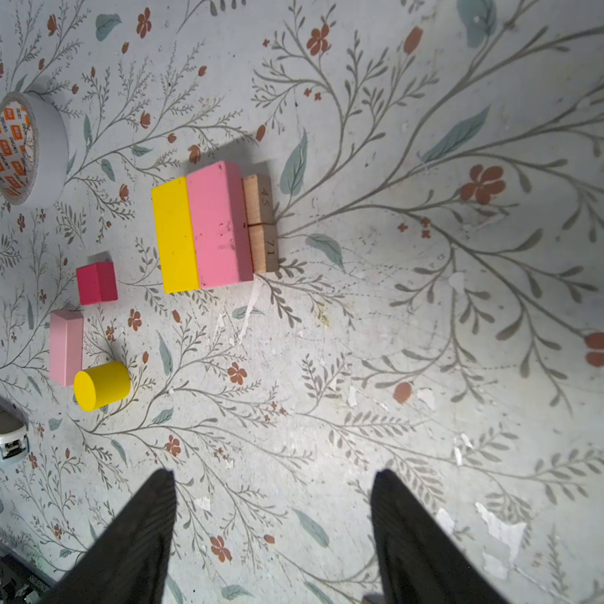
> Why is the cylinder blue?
It isn't blue; it's yellow.
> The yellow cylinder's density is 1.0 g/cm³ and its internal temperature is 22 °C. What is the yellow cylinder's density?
1.0 g/cm³
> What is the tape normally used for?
Sticking things together
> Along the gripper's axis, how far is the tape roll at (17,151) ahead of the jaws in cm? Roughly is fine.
30
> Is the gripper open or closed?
The gripper is open.
